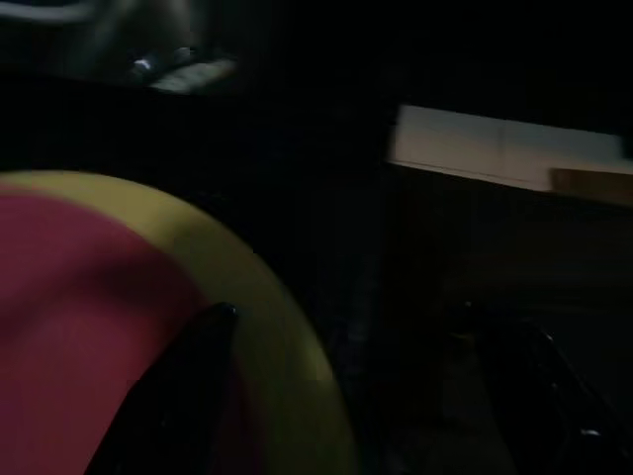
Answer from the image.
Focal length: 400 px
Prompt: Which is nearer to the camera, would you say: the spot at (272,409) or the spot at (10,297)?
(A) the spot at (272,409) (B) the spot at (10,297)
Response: A

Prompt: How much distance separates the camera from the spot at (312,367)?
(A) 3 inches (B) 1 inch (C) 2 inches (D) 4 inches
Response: D

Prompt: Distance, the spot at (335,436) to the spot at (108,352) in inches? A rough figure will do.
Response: 3 inches

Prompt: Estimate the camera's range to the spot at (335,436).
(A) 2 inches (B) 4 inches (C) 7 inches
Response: B

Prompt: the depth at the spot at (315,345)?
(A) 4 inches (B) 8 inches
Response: A

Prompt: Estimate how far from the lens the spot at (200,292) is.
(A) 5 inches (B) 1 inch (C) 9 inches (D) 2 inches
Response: A

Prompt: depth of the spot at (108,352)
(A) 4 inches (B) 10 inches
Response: A

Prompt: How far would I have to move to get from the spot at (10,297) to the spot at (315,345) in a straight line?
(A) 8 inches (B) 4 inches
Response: B

